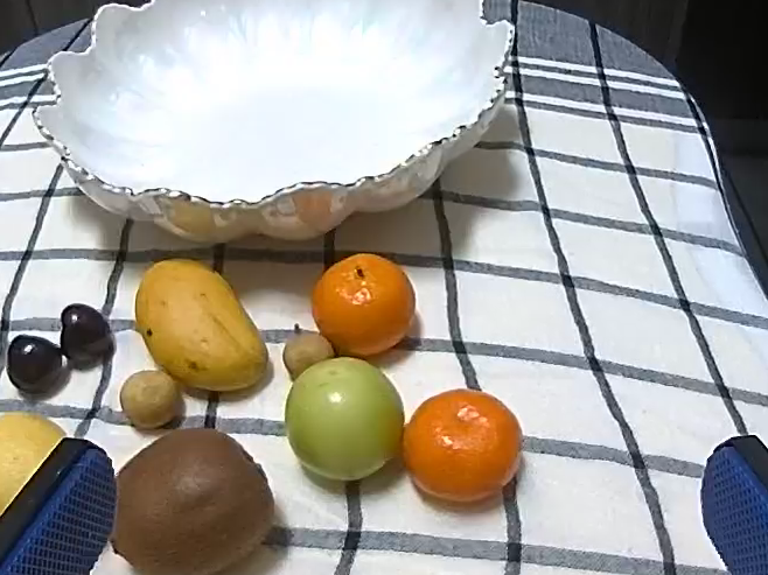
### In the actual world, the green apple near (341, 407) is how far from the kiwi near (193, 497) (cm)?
6.6 cm.

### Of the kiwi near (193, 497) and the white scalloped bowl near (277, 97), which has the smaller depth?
The kiwi.

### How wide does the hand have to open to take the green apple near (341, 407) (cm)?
4.5 cm.

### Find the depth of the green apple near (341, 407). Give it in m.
0.264 m.

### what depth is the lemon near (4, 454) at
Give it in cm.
22.9 cm.

